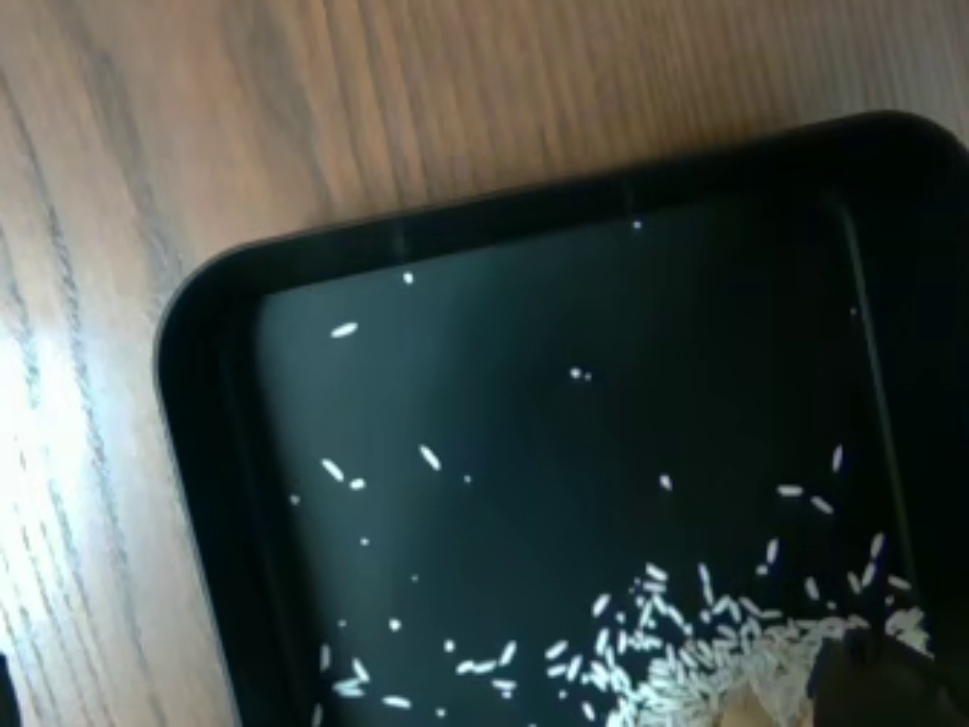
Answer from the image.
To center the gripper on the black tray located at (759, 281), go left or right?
right
